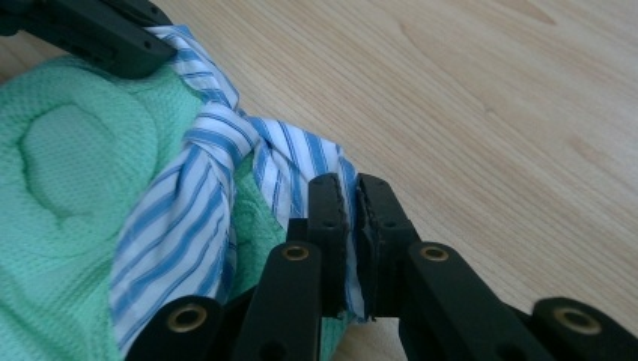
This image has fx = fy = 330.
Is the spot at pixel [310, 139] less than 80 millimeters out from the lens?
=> no
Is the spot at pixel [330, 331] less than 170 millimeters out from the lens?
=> yes
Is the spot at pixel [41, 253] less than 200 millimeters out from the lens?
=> yes
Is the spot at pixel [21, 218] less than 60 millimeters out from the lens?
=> no
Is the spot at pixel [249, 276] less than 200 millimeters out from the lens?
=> yes
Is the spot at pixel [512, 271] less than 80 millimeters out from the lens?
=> no
